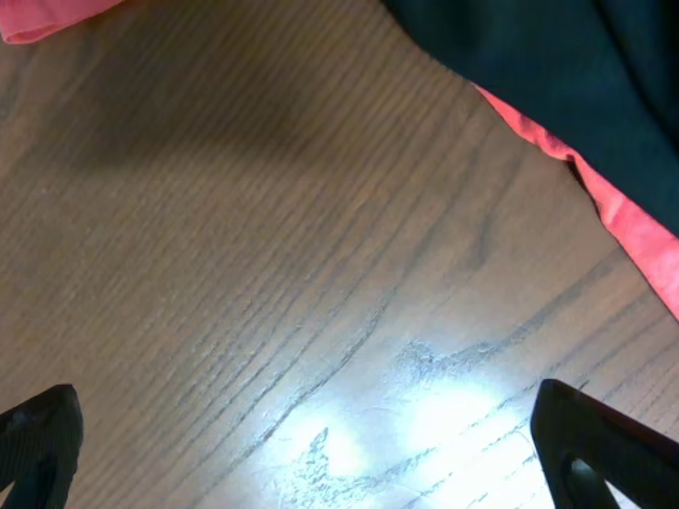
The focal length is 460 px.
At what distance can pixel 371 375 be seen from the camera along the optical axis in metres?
0.208

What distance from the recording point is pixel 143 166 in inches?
7.44

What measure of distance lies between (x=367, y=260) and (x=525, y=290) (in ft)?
0.236

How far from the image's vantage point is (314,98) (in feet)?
0.631

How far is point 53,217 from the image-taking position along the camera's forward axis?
7.40 inches

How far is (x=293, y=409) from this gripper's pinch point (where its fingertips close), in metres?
0.118

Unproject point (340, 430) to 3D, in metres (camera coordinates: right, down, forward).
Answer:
(0.000, 0.080, 0.210)

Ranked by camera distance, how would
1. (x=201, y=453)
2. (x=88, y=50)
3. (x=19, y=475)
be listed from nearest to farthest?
(x=19, y=475), (x=88, y=50), (x=201, y=453)

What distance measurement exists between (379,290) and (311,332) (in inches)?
1.39

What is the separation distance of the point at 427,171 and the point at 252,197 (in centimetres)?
7.6

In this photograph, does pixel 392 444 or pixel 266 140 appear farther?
pixel 392 444

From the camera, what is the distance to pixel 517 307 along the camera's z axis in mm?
210

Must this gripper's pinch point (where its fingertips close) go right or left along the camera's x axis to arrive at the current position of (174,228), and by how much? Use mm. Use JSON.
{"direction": "left", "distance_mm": 63}

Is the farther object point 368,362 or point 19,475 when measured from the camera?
point 368,362

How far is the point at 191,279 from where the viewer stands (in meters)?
0.196

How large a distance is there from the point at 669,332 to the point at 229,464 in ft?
0.684

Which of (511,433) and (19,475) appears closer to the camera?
(19,475)

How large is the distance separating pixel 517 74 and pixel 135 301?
18.6 centimetres

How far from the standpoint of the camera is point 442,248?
204 mm

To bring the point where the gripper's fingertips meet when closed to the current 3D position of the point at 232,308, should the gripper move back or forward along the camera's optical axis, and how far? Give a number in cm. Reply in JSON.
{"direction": "forward", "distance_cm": 10.5}

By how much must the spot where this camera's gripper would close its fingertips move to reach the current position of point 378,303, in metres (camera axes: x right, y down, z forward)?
(0.025, -0.013, 0.110)

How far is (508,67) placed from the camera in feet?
0.617

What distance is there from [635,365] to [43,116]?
11.16 inches

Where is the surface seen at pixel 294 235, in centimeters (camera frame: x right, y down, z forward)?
(-2.0, -0.8, 19.8)

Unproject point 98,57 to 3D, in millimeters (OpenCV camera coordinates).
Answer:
(-101, -82, 182)

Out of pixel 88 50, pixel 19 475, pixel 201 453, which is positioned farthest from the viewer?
pixel 201 453

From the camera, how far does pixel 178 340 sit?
19.9 centimetres
